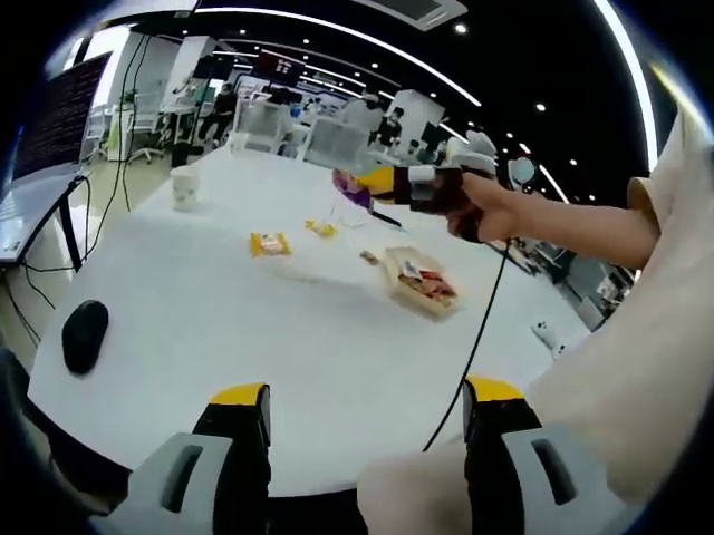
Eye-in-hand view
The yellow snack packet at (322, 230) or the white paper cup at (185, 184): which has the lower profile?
The yellow snack packet is less tall.
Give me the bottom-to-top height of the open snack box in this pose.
It's 30 mm tall.
